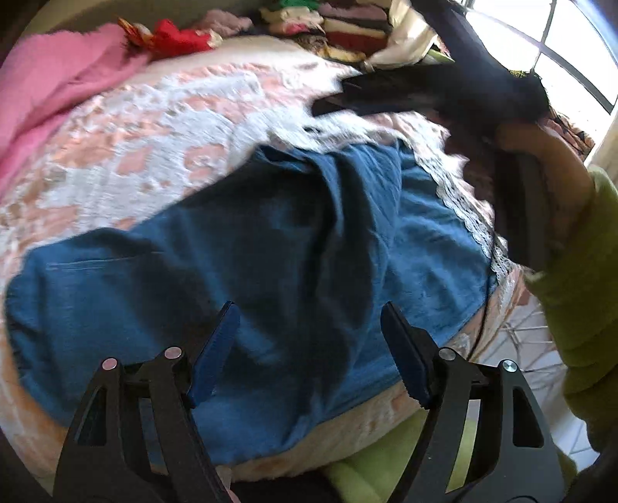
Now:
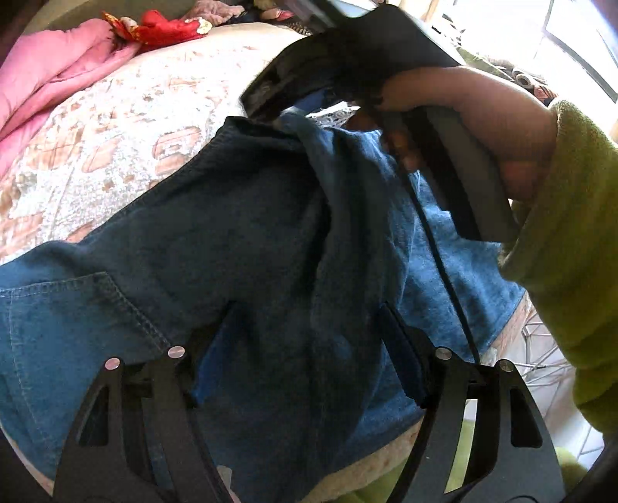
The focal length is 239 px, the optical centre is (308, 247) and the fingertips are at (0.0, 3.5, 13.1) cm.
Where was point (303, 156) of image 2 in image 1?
[311, 178]
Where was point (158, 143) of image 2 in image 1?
[187, 155]
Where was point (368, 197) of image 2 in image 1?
[361, 209]
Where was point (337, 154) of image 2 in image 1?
[339, 176]
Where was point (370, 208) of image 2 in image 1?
[362, 218]
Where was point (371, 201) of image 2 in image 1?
[363, 212]
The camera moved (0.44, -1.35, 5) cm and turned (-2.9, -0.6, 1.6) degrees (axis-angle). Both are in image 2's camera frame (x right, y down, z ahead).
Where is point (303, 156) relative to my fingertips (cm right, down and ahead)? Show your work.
Same point in image 1: (311, 178)
Lens distortion: small
With the camera's turn undone = (311, 178) rotated by (2.9, 0.6, -1.6) degrees = (311, 165)
Parallax in y = 165 - 156 = 9 px, too small to triangulate
Depth by eye ~ 15.2 cm
Right of the camera ~ -0.3 cm
Down from the camera ~ -6.1 cm
From the fingertips = (right, down, depth) - fingertips = (-0.3, -6.1, 15.2) - (0.0, 3.5, 13.1) = (-0.3, -9.6, 2.1) cm
If I closed now, would that point be between the fingertips? no
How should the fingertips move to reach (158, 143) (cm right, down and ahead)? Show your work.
Same point in image 1: (187, 155)
Lens distortion: too large to triangulate
Depth by eye ~ 17.6 cm
Right of the camera ~ -14.1 cm
Down from the camera ~ -9.7 cm
From the fingertips = (right, down, depth) - fingertips = (-14.1, -9.7, 17.6) - (0.0, 3.5, 13.1) = (-14.1, -13.2, 4.5) cm
If I closed now, would that point be between the fingertips? no
